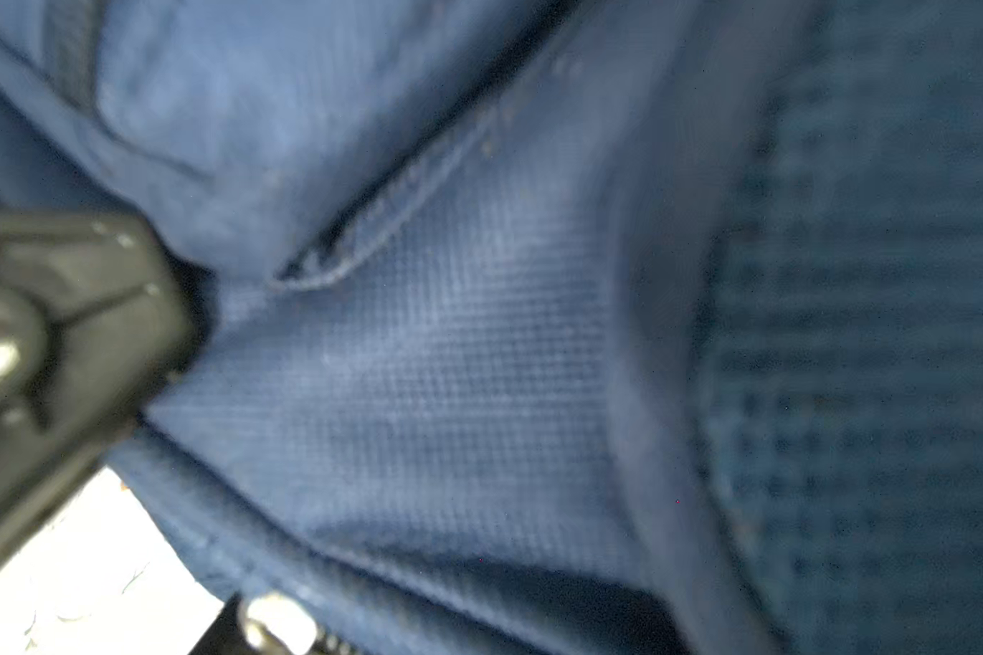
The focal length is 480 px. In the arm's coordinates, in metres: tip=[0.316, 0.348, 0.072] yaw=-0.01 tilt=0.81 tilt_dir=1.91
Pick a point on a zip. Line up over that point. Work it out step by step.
Zip: pixel (74, 61)
Going straight down, the gripper lands at: (480, 538)
Gap right in the image: about -0.019 m
Gap up in the image: about 0.065 m
Image right, in the arm's axes = (cos(yaw), sin(yaw)) = (cos(-0.01), sin(-0.01)) = (1.000, -0.010)
Image up, in the arm's axes = (-sin(yaw), cos(yaw)) = (0.010, 1.000)
Move = gap right * image right + gap up * image up = -0.019 * (1.000, -0.010) + 0.065 * (0.010, 1.000) = (-0.018, 0.065) m
New position = tip + move = (0.316, 0.348) + (-0.018, 0.065) = (0.298, 0.413) m
Distance to move = sqrt((-0.018)^2 + 0.065^2) = 0.067 m
Lined up before moving (within 0.02 m)? 0.067 >= 0.02, so no
